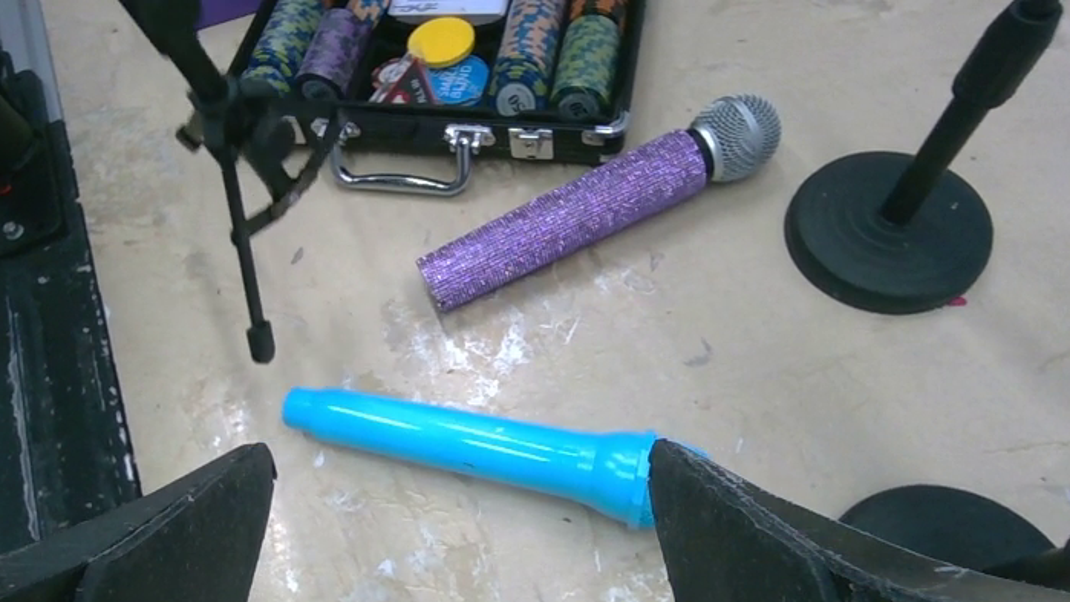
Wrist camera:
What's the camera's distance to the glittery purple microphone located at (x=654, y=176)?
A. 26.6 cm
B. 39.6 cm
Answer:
B.
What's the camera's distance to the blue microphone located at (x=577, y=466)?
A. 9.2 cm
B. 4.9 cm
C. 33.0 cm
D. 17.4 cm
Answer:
C.
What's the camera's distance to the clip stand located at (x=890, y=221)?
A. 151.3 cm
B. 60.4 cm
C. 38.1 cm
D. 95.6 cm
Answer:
C.
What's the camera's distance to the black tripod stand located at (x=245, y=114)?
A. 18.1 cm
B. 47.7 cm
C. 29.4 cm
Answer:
C.
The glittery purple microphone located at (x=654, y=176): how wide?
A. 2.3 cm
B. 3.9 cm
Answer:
B.
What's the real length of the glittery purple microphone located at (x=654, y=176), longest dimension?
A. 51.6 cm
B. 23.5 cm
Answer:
B.
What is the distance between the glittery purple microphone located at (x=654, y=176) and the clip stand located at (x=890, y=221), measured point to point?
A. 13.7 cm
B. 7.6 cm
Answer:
A.
